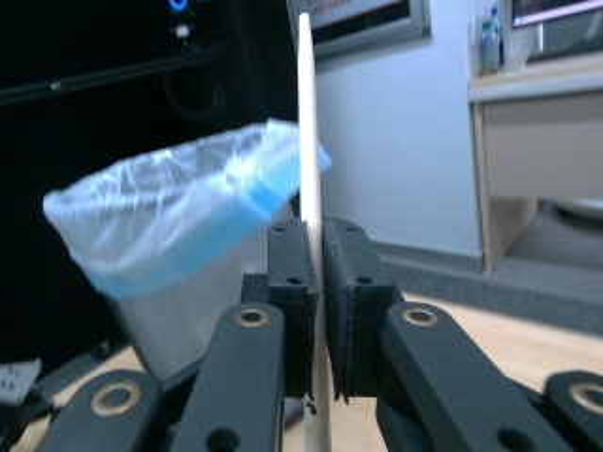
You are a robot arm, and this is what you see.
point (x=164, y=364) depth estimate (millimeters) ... 383
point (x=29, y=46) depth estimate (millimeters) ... 1105
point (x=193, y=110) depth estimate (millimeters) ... 1549
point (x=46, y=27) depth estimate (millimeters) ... 1130
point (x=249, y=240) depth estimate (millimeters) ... 332
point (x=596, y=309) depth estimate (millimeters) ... 1343
